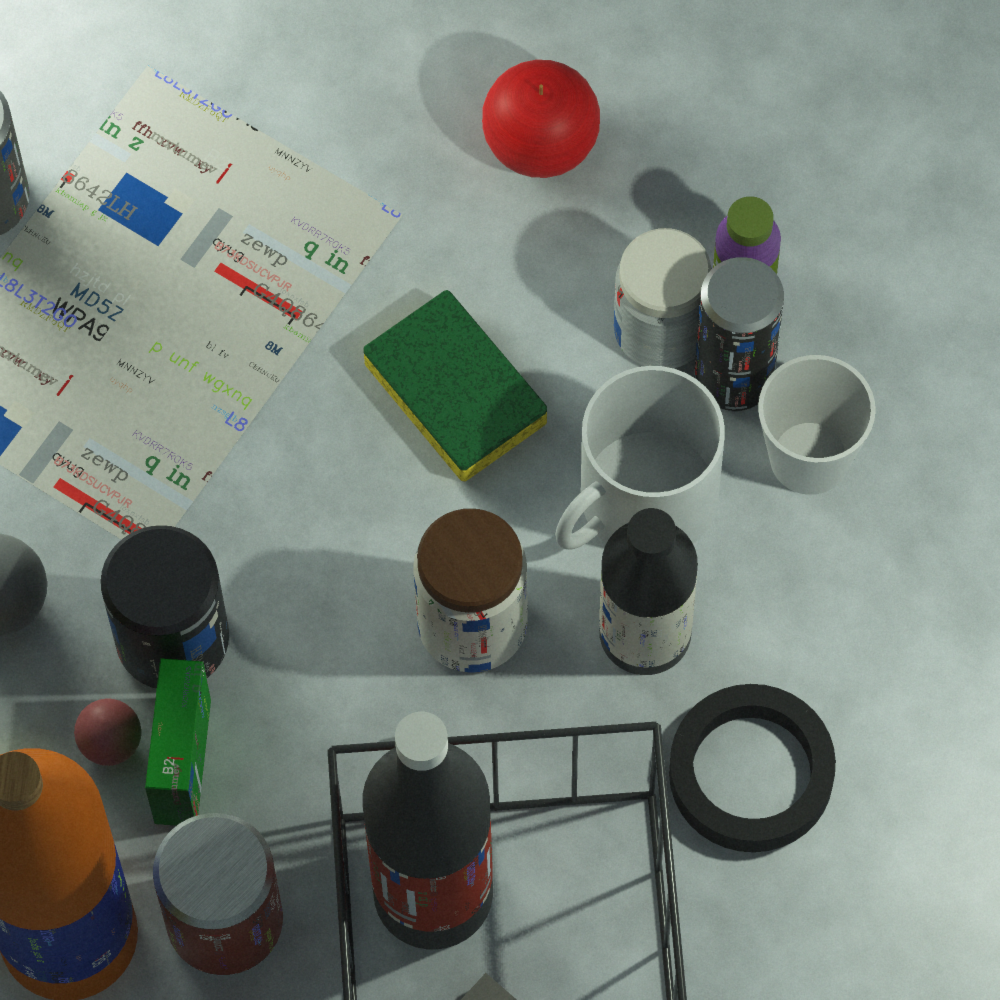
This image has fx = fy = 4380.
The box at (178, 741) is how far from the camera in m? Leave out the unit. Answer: 2.74
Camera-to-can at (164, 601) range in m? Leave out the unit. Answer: 2.73
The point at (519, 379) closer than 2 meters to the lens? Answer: No
